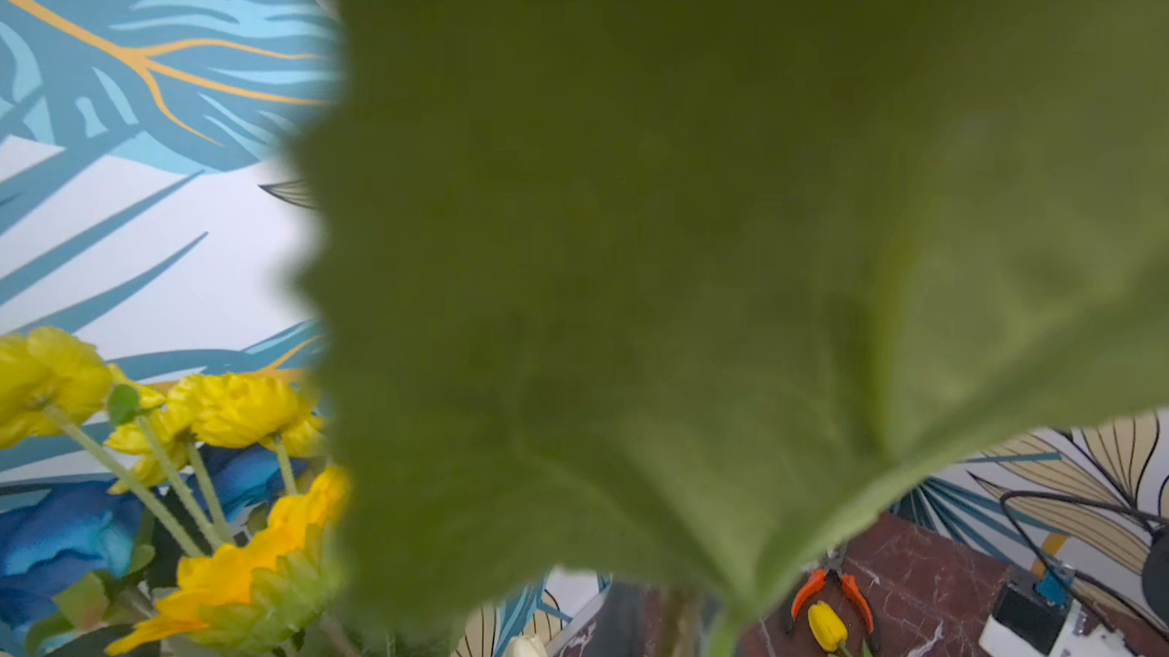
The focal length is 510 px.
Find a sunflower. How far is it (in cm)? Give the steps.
Location: (252, 591)
Endpoints: (217, 550), (277, 645)
Apparent span = sqrt((277 - 217)**2 + (645 - 550)**2) = 112 px
Physical span ~ 4.0 cm
Depth = focal length * physical span / apparent span = 510 * 4.0 / 112 = 18.2 cm
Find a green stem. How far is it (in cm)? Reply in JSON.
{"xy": [67, 425], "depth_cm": 23.5}
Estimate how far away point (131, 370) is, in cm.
38.0
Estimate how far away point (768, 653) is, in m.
0.587
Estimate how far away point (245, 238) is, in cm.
42.1
